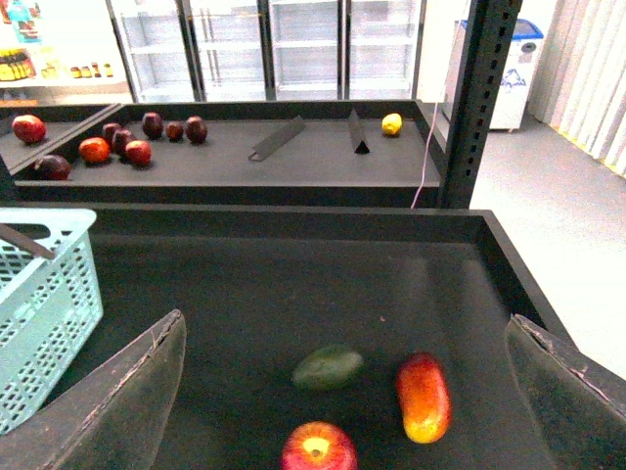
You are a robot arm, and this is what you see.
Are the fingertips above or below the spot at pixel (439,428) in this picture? Above.
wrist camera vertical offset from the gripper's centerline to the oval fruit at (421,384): Down by 0.320 m.
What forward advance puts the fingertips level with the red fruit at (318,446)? 0.169 m.
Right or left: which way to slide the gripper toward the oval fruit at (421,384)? Right.
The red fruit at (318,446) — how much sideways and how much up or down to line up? Left by 0.003 m, down by 0.323 m.
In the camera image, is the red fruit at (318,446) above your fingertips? No.
